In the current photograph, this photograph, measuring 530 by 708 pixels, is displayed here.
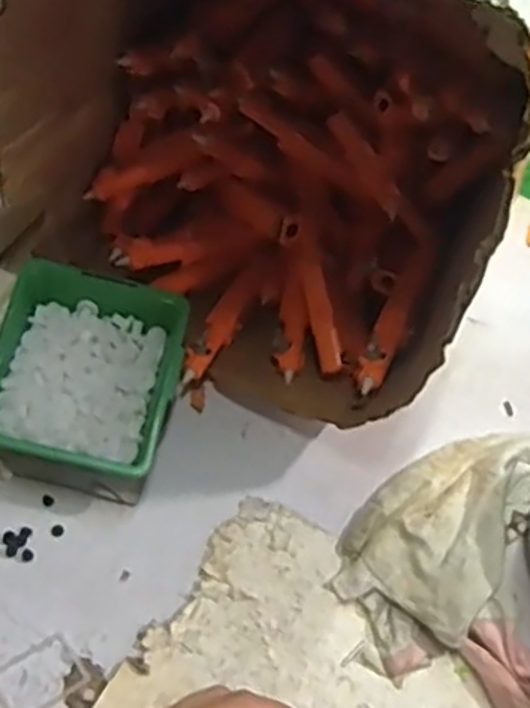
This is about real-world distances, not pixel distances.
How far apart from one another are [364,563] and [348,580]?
1.4 centimetres

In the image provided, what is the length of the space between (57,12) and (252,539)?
32.0 centimetres

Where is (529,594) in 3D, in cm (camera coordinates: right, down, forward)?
(15.7, 14.4, 52.0)

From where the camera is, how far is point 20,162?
51.4 centimetres

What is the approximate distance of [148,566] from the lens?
48.9 centimetres

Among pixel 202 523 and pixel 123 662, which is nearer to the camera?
pixel 123 662

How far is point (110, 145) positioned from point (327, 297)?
19.0 centimetres

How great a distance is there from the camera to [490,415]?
0.600 meters

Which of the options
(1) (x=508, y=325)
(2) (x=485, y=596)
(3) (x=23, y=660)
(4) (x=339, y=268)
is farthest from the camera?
(1) (x=508, y=325)

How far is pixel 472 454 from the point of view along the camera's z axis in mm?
565

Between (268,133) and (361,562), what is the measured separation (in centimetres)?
28.9

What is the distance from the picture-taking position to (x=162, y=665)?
1.496 ft

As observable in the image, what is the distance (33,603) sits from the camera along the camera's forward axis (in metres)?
0.465

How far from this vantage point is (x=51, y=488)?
508 millimetres

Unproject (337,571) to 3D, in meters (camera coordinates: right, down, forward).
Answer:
(0.043, 0.129, 0.511)

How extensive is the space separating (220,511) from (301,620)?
0.080 m

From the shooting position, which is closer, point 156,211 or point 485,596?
point 485,596

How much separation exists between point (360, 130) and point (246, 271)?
126 millimetres

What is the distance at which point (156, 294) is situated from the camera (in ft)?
1.774

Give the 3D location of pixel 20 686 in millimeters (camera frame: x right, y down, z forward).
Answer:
(-128, 174, 439)

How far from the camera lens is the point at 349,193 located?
60.7cm

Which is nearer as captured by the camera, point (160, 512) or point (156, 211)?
point (160, 512)

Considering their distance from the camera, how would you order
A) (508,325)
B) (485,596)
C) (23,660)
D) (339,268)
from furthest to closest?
(508,325)
(339,268)
(485,596)
(23,660)
